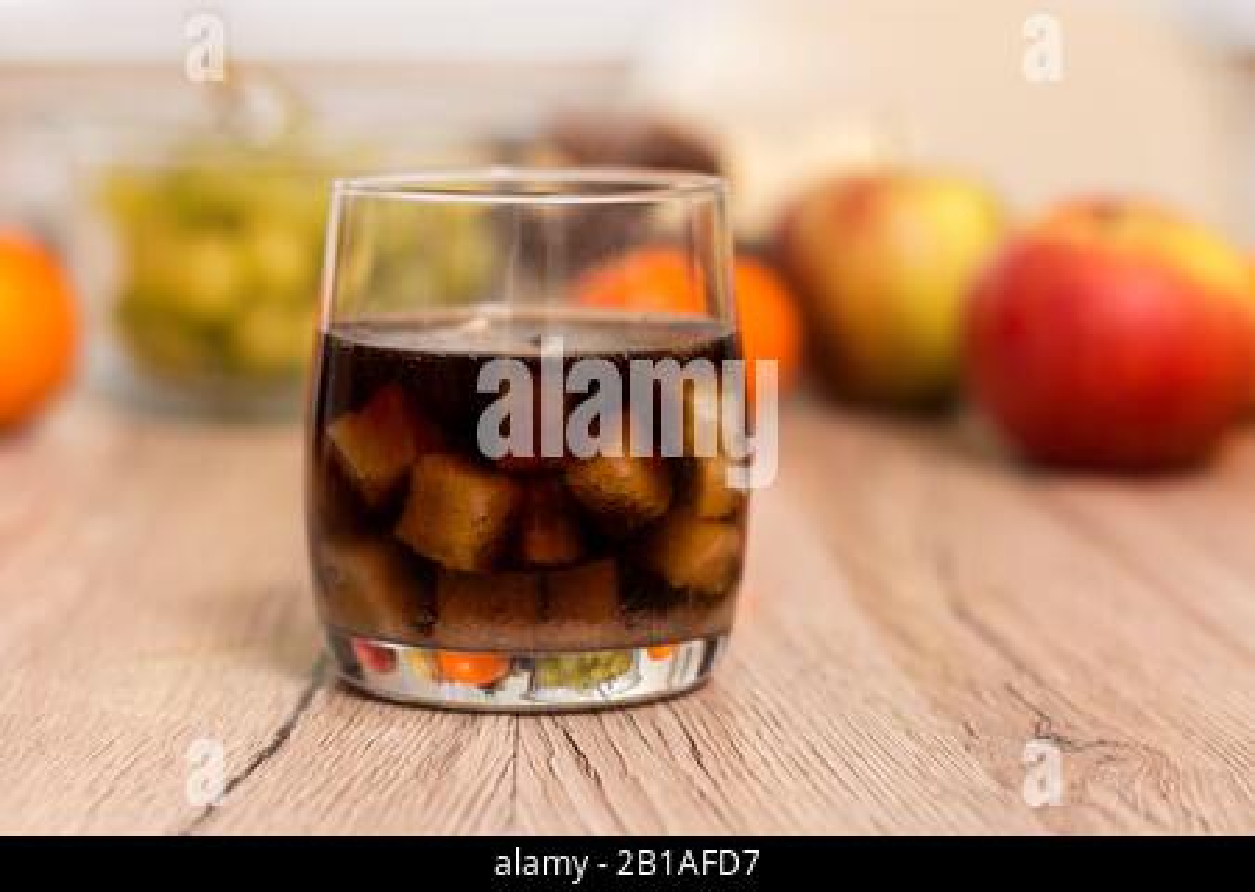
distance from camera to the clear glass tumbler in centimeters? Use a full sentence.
In this image, the depth of the clear glass tumbler is roughly 58.8 centimetres.

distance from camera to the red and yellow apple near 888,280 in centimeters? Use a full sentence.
In this image, the depth of the red and yellow apple near 888,280 is roughly 97.6 centimetres.

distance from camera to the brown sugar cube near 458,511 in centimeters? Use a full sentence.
In this image, the depth of the brown sugar cube near 458,511 is roughly 58.7 centimetres.

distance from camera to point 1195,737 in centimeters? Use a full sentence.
In this image, the depth of point 1195,737 is roughly 60.3 centimetres.

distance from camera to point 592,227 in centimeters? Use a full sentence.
In this image, the depth of point 592,227 is roughly 60.7 centimetres.

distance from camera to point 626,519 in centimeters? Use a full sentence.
In this image, the depth of point 626,519 is roughly 59.4 centimetres.

